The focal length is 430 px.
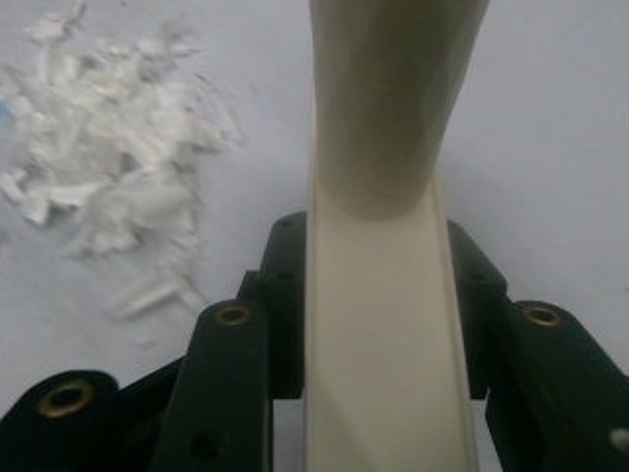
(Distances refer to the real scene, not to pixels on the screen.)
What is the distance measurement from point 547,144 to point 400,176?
15.2 centimetres

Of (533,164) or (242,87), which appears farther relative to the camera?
(242,87)

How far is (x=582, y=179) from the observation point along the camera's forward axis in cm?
18.8

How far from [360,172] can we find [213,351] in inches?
1.70

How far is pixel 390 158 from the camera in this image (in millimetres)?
80

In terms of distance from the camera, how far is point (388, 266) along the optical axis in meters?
0.083

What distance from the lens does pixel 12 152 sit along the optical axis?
0.211 m

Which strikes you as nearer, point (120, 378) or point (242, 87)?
point (120, 378)

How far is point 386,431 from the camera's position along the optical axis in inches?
2.62

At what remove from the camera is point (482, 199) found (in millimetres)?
185

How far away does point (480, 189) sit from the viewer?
18.8 cm

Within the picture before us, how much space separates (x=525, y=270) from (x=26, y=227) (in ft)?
0.695

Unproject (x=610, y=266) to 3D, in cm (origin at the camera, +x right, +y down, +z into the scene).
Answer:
(11.9, 1.2, 16.7)

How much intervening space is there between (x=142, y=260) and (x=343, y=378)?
131mm

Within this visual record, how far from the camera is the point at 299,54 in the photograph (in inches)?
9.31

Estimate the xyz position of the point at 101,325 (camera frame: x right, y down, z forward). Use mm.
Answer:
(-81, 34, 165)

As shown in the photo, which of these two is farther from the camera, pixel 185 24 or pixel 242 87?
pixel 185 24
